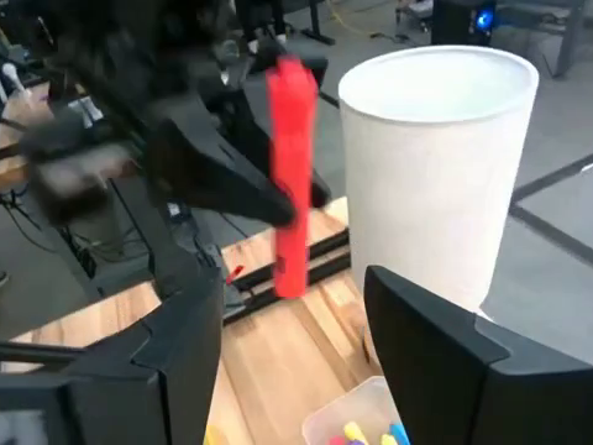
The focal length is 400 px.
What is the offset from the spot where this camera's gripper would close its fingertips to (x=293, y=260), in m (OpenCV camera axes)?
(-0.003, 0.002, 0.103)

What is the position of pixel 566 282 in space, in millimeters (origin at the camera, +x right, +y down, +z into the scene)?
(1074, 240, 1689)

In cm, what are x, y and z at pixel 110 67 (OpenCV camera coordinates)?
(-10.4, -8.7, 21.6)

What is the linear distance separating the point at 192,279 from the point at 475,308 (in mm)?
381

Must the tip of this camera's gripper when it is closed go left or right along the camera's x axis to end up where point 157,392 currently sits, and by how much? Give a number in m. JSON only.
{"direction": "left", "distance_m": 0.021}

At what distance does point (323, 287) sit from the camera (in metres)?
0.725

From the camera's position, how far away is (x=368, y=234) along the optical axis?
16.08 inches

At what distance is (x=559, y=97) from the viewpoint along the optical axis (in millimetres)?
2776

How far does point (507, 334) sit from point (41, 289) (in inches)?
92.50

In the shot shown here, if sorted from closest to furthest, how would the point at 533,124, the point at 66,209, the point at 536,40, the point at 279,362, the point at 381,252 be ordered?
the point at 66,209
the point at 381,252
the point at 279,362
the point at 533,124
the point at 536,40

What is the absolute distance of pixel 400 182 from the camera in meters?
0.337

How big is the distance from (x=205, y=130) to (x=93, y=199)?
65 millimetres

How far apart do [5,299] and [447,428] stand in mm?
2446

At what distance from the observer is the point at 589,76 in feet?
9.588

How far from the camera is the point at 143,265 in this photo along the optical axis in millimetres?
1820

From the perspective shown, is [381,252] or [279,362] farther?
[279,362]

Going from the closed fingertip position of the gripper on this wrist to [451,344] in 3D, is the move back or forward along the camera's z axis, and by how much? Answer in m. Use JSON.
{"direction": "back", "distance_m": 0.039}

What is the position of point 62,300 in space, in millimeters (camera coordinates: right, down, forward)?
(-1156, 389, 1890)

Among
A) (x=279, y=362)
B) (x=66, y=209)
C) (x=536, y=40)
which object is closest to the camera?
(x=66, y=209)

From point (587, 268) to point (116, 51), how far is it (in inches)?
78.81

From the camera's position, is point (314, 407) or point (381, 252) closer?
point (381, 252)

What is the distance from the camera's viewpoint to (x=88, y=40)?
0.222m

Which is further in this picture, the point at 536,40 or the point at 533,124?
the point at 536,40

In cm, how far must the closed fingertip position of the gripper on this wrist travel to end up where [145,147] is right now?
12.6

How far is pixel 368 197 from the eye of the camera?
375 millimetres

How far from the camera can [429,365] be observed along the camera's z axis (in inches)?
3.04

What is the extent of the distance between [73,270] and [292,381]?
1424mm
